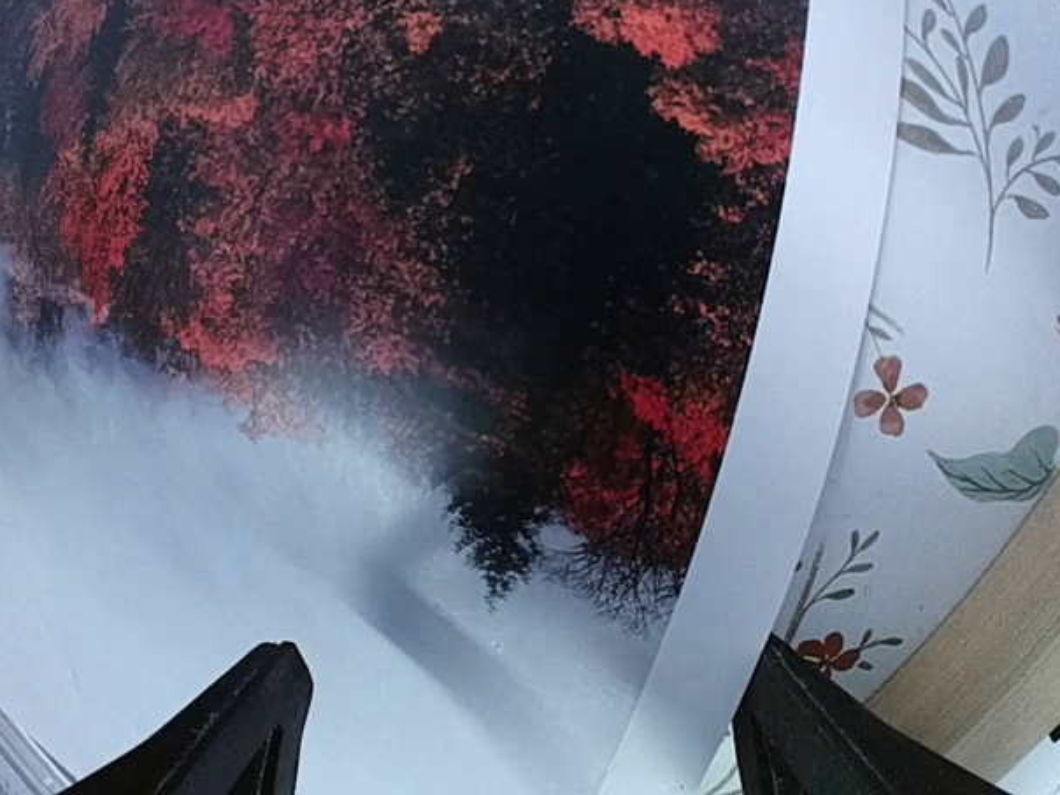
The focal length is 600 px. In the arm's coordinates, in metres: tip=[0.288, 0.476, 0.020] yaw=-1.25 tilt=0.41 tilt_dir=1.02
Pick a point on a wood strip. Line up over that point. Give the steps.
Wood strip: pixel (978, 694)
Spot straight below the gripper: (526, 651)
Gap right in the picture ≈ 0.095 m
Gap up in the picture ≈ -0.014 m
Picture right, in the arm's axes = (cos(yaw), sin(yaw)) = (cos(-1.25), sin(-1.25)) = (0.315, -0.949)
Picture up, in the arm's axes = (-sin(yaw), cos(yaw)) = (0.949, 0.315)
Move = gap right × picture right + gap up × picture up = 0.095 × (0.315, -0.949) + (-0.014) × (0.949, 0.315) = (0.017, -0.095) m
Target = tip + move = (0.288, 0.476) + (0.017, -0.095) = (0.305, 0.381) m
Distance to move = √(0.017² + (-0.095)²) = 0.097 m
Lined up before moving (within 0.02 m)? 0.097 ≥ 0.02, so no
